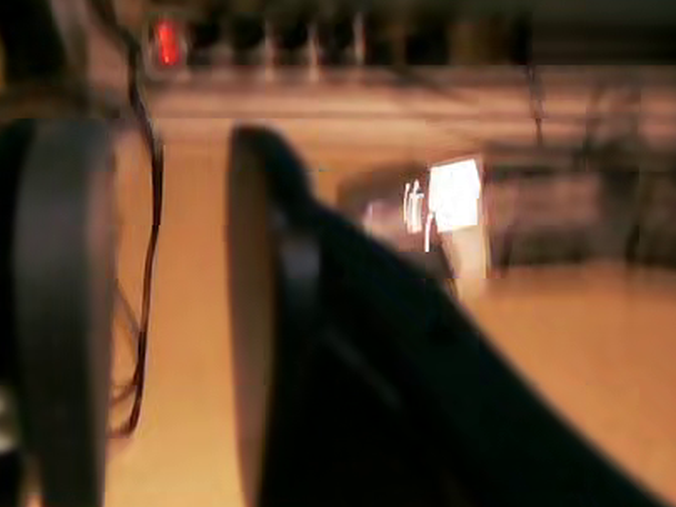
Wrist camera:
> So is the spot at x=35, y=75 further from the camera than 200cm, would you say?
no
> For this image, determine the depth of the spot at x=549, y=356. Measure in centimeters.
around 94.4cm
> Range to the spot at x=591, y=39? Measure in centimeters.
around 82.7cm
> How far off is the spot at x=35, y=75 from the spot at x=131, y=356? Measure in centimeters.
around 32.3cm
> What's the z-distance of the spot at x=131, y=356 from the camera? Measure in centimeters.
around 97.6cm
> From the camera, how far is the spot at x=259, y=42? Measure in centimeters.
around 85.1cm
